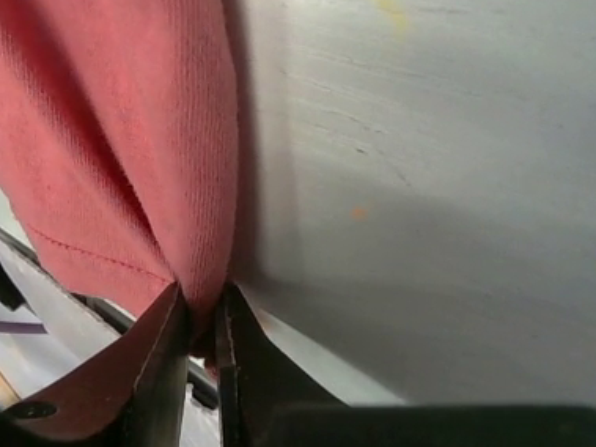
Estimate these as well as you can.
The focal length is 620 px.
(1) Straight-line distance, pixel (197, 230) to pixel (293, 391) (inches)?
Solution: 1.9
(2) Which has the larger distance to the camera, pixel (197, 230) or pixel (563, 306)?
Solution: pixel (197, 230)
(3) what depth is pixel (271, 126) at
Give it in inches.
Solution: 4.1
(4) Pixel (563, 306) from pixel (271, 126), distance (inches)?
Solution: 2.0
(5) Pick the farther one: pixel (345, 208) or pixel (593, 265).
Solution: pixel (345, 208)
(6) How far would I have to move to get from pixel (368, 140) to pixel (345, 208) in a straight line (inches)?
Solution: 0.7
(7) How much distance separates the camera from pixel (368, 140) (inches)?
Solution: 3.6
